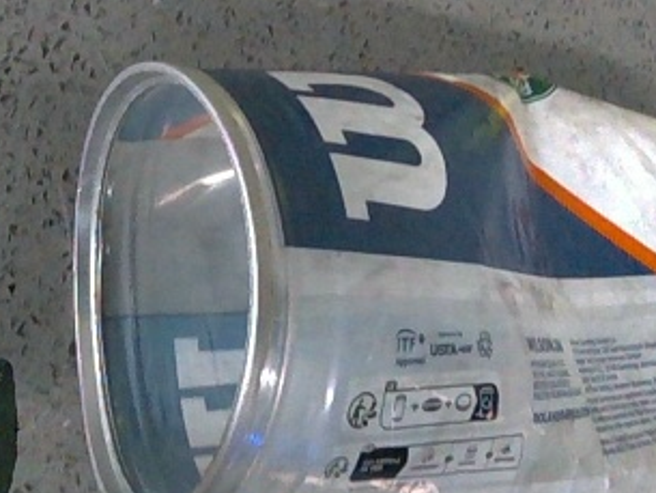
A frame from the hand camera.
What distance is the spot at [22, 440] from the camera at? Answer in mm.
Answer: 166
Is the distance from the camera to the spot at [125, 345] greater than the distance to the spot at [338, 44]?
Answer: No
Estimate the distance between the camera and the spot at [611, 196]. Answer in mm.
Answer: 179
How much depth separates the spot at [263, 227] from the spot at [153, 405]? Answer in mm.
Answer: 45
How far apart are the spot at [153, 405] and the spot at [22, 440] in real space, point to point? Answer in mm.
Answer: 27
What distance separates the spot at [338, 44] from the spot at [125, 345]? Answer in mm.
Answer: 92
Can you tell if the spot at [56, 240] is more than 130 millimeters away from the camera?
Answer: Yes
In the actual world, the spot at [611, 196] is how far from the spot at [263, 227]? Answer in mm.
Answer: 89
